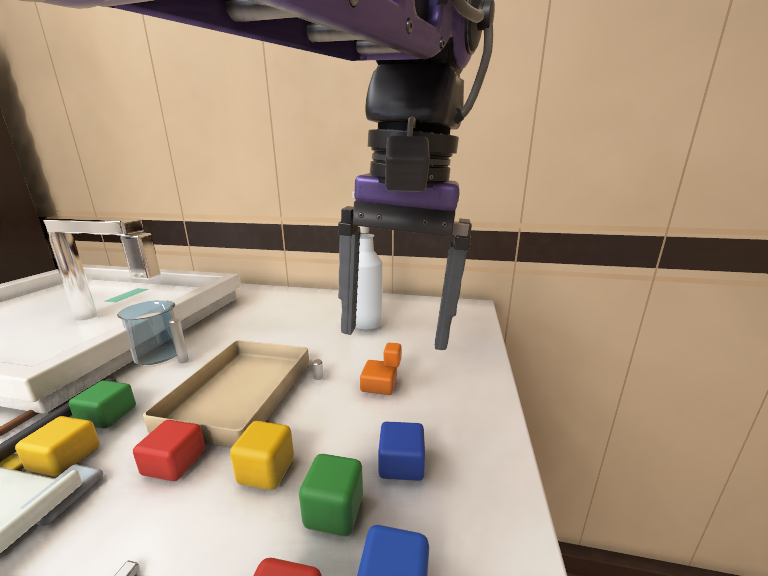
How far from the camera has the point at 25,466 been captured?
0.37m

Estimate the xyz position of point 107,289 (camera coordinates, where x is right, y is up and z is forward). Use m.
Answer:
(-0.685, -0.004, 0.841)

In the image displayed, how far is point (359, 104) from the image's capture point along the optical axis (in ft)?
2.52

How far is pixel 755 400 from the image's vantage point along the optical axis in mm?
813

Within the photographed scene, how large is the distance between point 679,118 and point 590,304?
40.9 cm

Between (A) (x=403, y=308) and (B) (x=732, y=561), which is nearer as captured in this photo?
(A) (x=403, y=308)

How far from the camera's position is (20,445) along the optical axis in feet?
1.20

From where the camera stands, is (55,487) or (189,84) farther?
(189,84)

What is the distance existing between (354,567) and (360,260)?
18.34 inches

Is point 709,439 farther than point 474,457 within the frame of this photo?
Yes

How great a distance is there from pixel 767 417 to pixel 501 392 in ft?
2.71

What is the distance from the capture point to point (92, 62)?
86.0cm

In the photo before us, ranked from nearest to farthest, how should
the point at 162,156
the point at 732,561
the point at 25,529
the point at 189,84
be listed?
1. the point at 25,529
2. the point at 189,84
3. the point at 162,156
4. the point at 732,561

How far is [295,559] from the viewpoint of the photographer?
0.966ft

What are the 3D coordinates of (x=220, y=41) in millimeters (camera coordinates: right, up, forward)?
(-377, 569, 783)

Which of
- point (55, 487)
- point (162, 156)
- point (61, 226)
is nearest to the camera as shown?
point (55, 487)

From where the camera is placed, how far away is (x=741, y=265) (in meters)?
0.72

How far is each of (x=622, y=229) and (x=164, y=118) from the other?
1.14 metres

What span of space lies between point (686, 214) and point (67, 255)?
1234 millimetres

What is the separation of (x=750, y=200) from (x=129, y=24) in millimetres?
1427

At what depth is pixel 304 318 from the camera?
0.76m

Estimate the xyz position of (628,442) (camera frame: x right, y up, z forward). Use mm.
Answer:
(659, -417, 915)

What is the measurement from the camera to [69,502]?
338 mm
